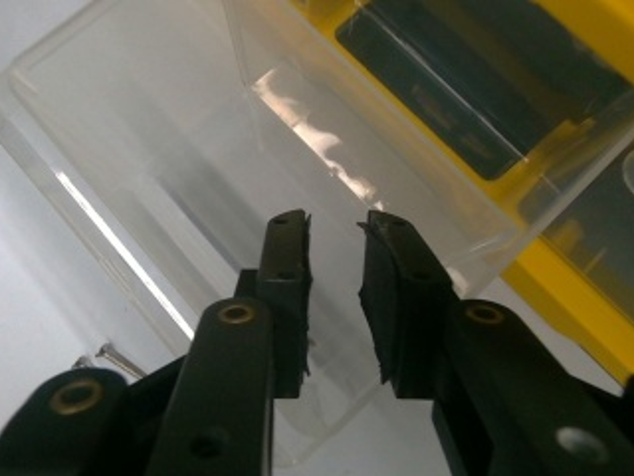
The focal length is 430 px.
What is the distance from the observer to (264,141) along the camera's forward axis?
0.694ft

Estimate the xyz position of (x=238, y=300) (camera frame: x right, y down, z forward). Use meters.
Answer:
(-0.014, 0.011, 0.077)

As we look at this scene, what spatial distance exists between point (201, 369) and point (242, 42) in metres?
0.20

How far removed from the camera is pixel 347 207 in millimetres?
207

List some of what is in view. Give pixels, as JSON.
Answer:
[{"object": "clear drawer", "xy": [139, 149]}]

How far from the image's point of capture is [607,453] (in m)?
0.05

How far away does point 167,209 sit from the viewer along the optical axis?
0.20 meters

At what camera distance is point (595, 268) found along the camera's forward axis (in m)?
0.17

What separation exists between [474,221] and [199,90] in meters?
0.15

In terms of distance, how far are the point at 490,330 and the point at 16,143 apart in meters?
0.12

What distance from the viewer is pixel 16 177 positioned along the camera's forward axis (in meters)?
0.20

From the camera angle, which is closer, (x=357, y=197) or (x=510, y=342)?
(x=510, y=342)

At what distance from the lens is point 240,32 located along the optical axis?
0.719 ft

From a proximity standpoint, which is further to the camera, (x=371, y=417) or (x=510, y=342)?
(x=371, y=417)

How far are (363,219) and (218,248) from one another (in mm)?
69

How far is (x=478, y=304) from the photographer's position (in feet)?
0.24

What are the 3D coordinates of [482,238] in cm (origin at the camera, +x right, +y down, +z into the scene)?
(7.6, 0.0, 20.0)
